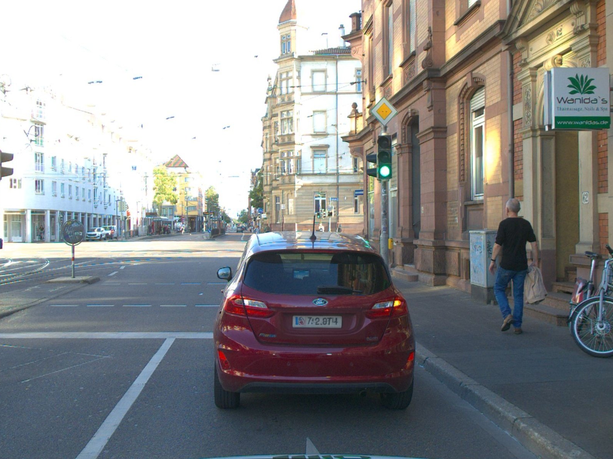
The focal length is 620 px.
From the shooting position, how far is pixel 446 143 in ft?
47.6

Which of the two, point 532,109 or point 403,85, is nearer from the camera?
point 532,109

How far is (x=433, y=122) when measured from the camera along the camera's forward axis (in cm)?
1456

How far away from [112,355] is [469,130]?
9.22m

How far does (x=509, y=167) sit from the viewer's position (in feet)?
36.8

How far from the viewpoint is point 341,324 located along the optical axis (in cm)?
464

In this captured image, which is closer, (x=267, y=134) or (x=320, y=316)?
(x=320, y=316)

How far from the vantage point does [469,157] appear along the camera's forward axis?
44.6 feet

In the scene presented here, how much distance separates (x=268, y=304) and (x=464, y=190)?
975 centimetres

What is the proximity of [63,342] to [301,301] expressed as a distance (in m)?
4.64

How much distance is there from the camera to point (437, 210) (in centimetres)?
1450

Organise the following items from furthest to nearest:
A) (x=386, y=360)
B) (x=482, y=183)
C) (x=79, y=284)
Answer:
(x=79, y=284)
(x=482, y=183)
(x=386, y=360)

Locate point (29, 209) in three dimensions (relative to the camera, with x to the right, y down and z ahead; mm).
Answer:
(-29436, -2050, 64958)

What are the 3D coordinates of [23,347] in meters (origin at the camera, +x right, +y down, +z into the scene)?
(-3.58, 1.42, 7.75)

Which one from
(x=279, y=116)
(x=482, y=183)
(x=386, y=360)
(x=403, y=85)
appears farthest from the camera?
(x=279, y=116)

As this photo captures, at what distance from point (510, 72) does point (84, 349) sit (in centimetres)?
828

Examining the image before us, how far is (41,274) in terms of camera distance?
62.2ft

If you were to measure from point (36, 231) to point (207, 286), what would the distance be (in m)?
63.6

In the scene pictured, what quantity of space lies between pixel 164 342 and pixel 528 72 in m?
7.03

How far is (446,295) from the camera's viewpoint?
42.1ft

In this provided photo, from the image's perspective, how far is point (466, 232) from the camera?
13547mm

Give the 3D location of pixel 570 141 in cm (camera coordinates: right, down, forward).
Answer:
(427, -136, 1011)

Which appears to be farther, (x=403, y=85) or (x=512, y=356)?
(x=403, y=85)
